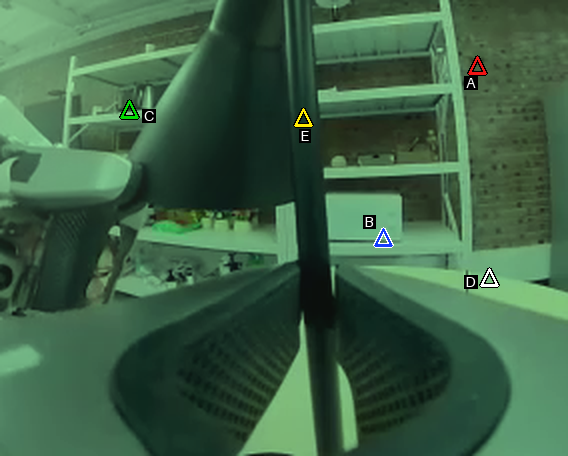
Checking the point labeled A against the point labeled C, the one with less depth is the point labeled A.
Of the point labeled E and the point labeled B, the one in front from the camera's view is the point labeled E.
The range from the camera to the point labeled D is 0.70m.
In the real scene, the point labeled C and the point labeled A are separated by 2.68m, point to point.
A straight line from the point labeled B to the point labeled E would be 1.60m long.
